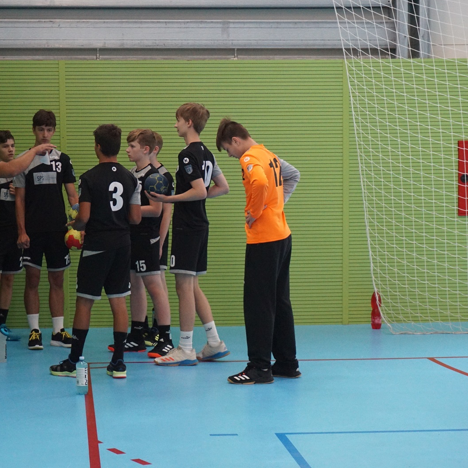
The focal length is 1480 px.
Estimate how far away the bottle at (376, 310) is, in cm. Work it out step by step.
Edges: (376, 291), (376, 329)
True size ≈ 32.3 cm
Apparent size = 329 − 291 = 38 px
Distance from the camera = focal length × true size / apparent size = 1480 × 32.3 / 38 = 1258.0 cm
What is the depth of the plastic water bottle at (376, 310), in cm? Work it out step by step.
Edges: (376, 291), (376, 329)
True size ≈ 32.1 cm
Apparent size = 329 − 291 = 38 px
Distance from the camera = focal length × true size / apparent size = 1480 × 32.1 / 38 = 1250.2 cm
